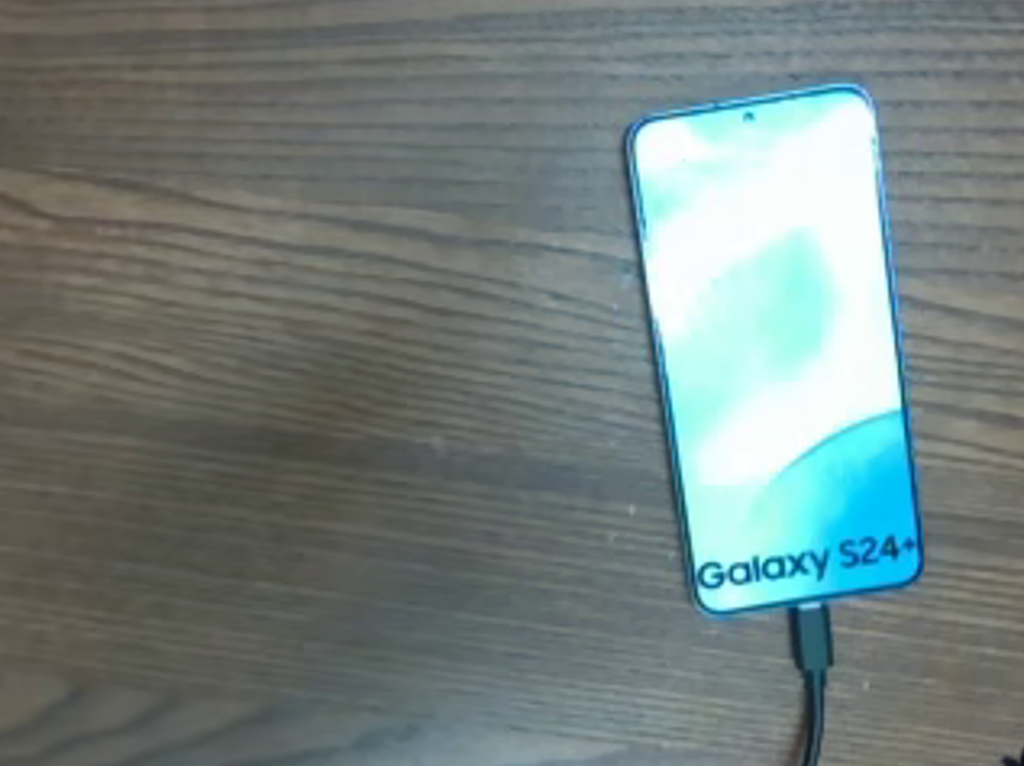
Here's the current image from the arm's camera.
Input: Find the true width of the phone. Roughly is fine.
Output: Approximately 0.08 m.
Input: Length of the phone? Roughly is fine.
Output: Approximately 0.16 m.
